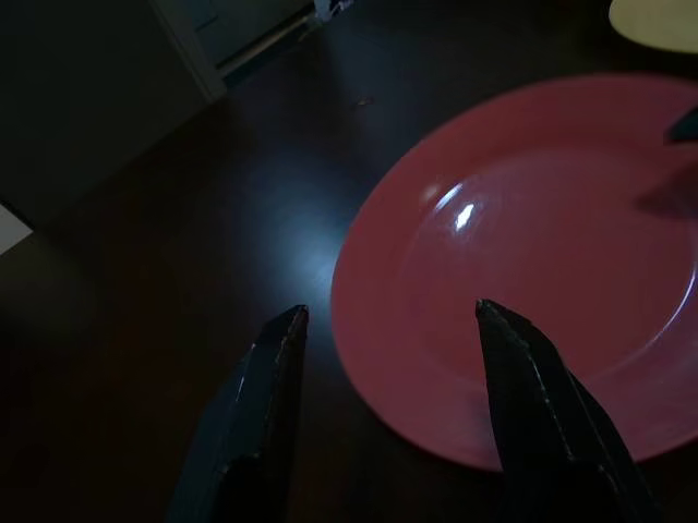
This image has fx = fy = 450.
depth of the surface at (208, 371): 25 cm
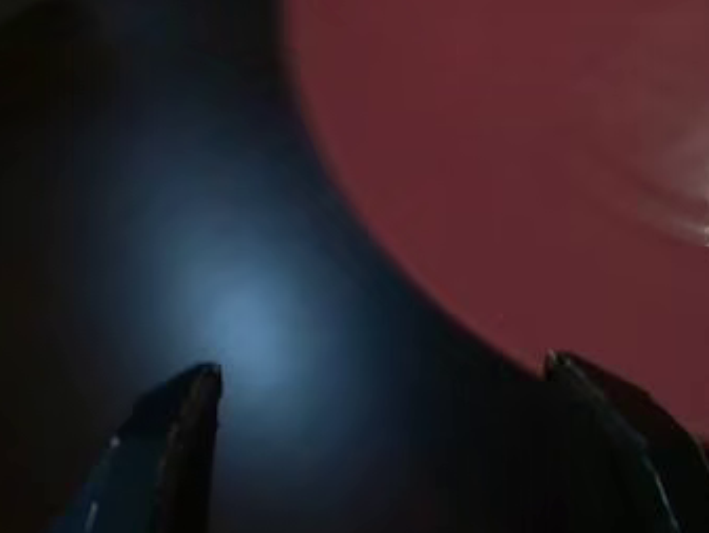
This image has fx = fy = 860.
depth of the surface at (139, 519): 7 cm
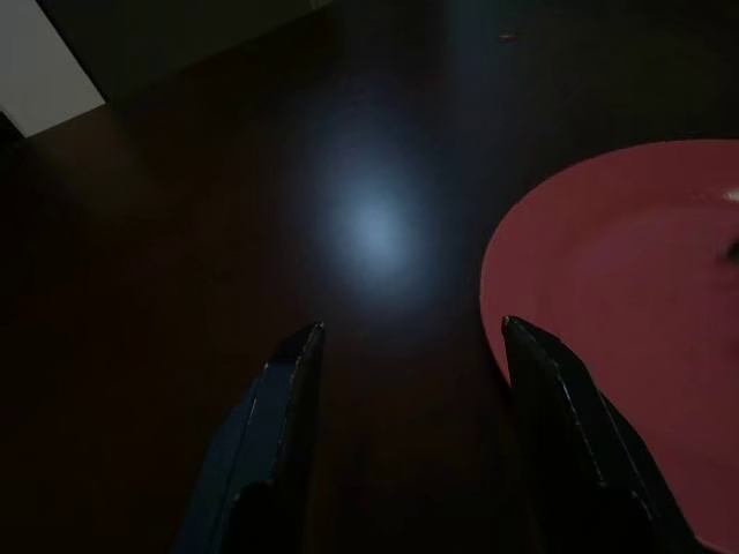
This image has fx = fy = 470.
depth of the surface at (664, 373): 17 cm
